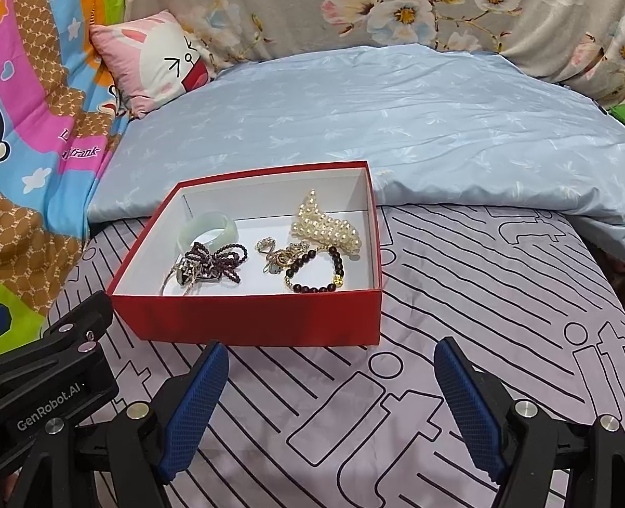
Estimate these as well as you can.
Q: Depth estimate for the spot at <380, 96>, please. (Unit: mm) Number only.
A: 596
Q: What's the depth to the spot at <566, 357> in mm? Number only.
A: 192
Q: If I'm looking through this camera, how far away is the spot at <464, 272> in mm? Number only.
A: 279
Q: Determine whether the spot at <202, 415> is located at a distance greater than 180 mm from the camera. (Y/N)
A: N
